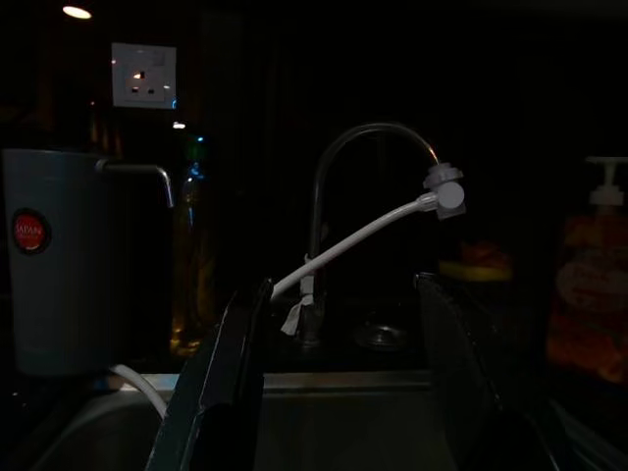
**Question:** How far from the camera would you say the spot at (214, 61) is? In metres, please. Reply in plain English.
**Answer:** Estimated at 0.55 m.

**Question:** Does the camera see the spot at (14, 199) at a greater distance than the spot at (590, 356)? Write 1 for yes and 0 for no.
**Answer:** 0

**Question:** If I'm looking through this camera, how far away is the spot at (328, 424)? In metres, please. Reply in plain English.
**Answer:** Its depth is about 0.47 m.

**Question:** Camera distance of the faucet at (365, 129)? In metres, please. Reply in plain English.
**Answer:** 0.49 m, roughly.

